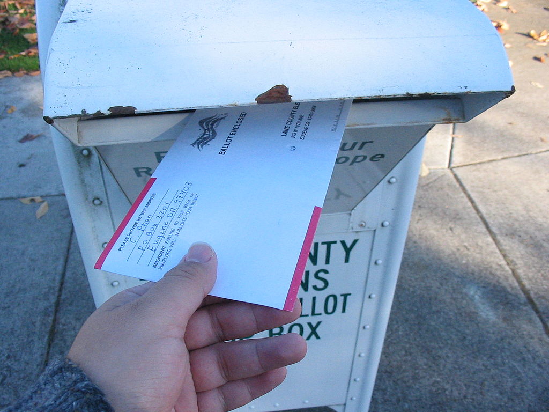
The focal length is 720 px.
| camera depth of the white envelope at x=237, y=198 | 15.8 in. |
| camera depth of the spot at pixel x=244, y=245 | 15.6 in. |
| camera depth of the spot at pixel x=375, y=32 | 15.7 in. |
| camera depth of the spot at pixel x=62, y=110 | 14.4 in. |
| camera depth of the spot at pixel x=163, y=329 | 15.7 in. |
